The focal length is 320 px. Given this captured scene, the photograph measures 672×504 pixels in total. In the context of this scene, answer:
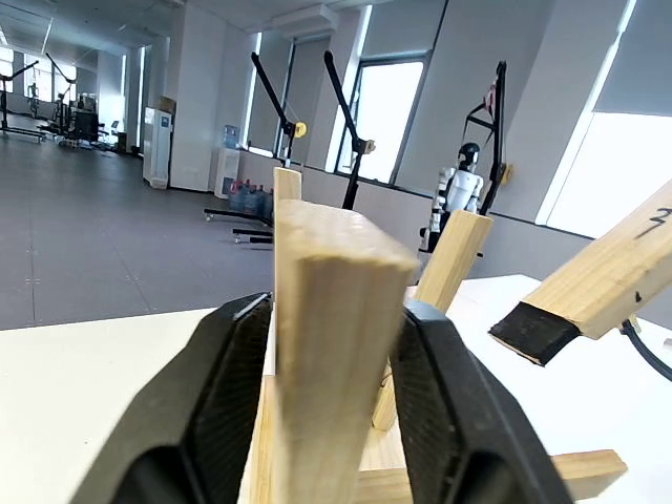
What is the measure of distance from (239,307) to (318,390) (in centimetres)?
2.9

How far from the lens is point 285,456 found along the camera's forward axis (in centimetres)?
8.9

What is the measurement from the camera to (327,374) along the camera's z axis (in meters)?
0.077

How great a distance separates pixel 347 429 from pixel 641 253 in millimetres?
134

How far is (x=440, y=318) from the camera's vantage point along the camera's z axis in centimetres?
8.0

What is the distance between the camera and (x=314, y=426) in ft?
0.278

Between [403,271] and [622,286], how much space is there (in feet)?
0.371

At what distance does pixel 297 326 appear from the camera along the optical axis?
71 mm

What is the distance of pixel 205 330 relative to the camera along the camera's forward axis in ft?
0.242

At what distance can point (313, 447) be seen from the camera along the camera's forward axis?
3.48 inches

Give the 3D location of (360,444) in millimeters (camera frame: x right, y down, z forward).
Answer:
(7, 49, 92)

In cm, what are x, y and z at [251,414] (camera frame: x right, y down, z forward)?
(-2.1, 3.5, 8.0)

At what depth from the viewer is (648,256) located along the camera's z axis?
0.125 meters

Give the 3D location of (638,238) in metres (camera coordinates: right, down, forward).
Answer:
(0.124, -0.015, 0.130)

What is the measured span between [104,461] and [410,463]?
6.3 cm

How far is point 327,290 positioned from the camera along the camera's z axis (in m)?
0.068

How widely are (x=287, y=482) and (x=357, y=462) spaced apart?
0.021 meters
